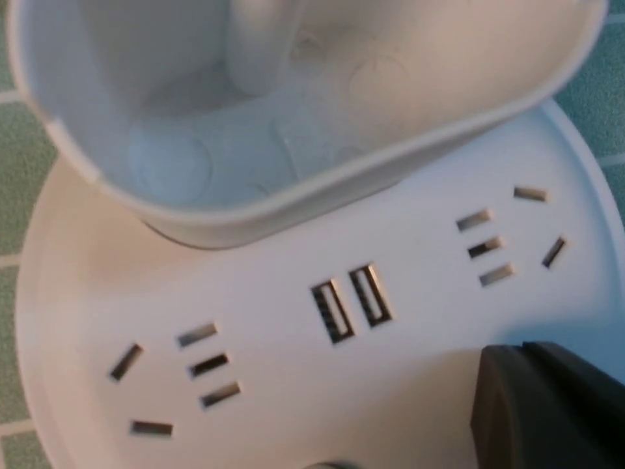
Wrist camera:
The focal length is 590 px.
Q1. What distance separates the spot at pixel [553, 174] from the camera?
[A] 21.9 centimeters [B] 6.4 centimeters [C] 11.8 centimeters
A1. C

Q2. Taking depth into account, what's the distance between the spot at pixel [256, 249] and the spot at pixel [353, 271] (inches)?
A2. 0.7 inches

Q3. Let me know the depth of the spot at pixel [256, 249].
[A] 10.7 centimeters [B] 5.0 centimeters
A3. A

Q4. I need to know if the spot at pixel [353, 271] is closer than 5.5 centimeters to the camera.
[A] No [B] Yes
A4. A

